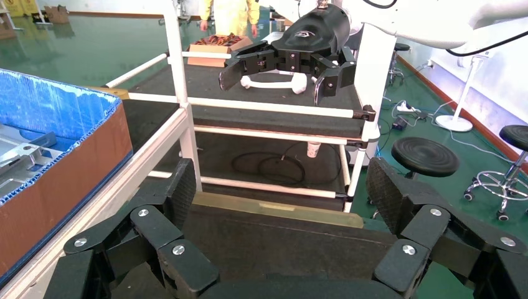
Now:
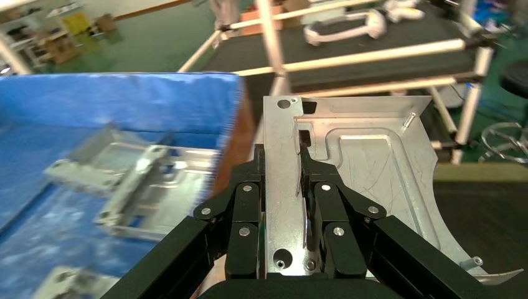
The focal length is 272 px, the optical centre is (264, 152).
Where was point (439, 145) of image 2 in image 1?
[333, 194]
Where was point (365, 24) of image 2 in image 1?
[291, 81]
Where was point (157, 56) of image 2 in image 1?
[105, 62]
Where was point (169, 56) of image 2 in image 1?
[120, 64]
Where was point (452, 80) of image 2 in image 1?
[345, 142]
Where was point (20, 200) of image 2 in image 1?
out of view
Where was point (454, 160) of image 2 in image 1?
[346, 210]
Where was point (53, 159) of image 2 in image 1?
out of view
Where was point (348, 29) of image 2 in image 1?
[277, 81]
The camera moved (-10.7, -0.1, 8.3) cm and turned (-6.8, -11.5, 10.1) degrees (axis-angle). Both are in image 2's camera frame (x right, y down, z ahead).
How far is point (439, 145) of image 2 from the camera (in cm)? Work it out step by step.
In image 1: (333, 194)
Lens distortion: small
Without the rotation = (333, 194) rotated by (6.8, 11.5, -10.1) degrees = (398, 145)
Disparity in x = 398 - 439 = -41 px
Pixels from centre = 398 - 264 = 134 px
Depth = (focal length · move right - pixels from centre · move ahead) / disparity = (272 · (-10.7) - 134 · 8.3) / (-41) = (-2910.4 - 1112.2) / (-41) = -4022.6 / (-41) = 98.1 cm
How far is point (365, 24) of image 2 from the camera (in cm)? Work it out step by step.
In image 1: (291, 81)
Lens distortion: small
Without the rotation = (291, 81) rotated by (6.8, 11.5, -10.1) degrees = (333, 33)
Disparity in x = 333 - 365 = -32 px
Pixels from centre = 333 - 264 = 69 px
Depth = (focal length · move right - pixels from centre · move ahead) / disparity = (272 · (-10.7) - 69 · 8.3) / (-32) = (-2910.4 - 572.7) / (-32) = -3483.1 / (-32) = 108.8 cm
